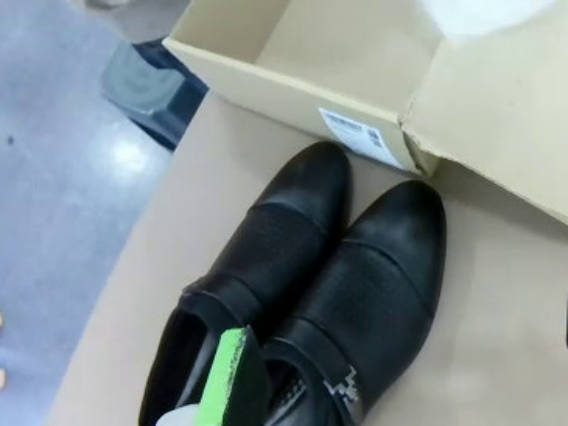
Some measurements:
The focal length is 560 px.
depth to pixel <400, 61>: 47.7 centimeters
camera range to pixel <425, 61>: 46.7 centimeters
lens-to-shoes at <347, 289> distance: 38.9 centimeters
estimated depth of pixel <246, 134>: 51.9 centimeters
pixel <553, 331> distance from lens: 37.3 centimeters
depth reading for pixel <120, 6>: 61.9 centimeters
lens-to-pixel <447, 286> distance: 41.3 centimeters
